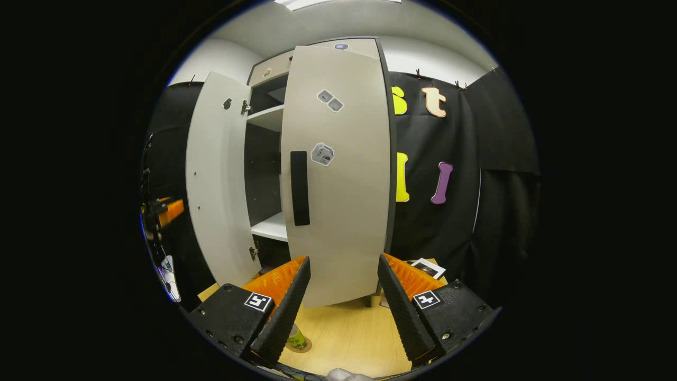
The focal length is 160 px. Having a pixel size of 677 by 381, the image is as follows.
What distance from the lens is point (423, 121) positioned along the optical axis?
2.475 ft

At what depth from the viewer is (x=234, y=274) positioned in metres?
0.418

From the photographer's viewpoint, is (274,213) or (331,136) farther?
(274,213)

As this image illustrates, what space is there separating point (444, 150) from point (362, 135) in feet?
2.616

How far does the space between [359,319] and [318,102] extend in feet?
2.379

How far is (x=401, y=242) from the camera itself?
95.7 centimetres

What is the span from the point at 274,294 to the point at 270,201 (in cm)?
66.2

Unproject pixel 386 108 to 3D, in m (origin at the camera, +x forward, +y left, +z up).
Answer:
(0.320, -0.120, 0.271)

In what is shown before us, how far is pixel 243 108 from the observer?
38.0cm

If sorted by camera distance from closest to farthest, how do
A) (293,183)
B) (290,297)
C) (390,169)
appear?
(290,297)
(293,183)
(390,169)

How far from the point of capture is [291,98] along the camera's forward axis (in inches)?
8.91

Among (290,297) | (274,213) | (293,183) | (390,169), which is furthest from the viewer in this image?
(274,213)

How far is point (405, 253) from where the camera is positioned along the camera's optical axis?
971 mm

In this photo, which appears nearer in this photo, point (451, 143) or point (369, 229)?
point (369, 229)

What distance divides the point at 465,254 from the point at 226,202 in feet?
4.902

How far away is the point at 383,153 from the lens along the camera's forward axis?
345 millimetres

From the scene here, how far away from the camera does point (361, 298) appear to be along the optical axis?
21.10 inches

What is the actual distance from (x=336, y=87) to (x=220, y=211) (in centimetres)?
50.5

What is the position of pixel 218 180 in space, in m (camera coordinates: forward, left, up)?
(0.374, 0.369, 0.078)

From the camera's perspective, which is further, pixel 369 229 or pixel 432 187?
pixel 432 187

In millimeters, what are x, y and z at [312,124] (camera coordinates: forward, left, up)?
(265, 49, 170)

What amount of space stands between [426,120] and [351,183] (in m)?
0.862

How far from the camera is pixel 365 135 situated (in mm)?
318
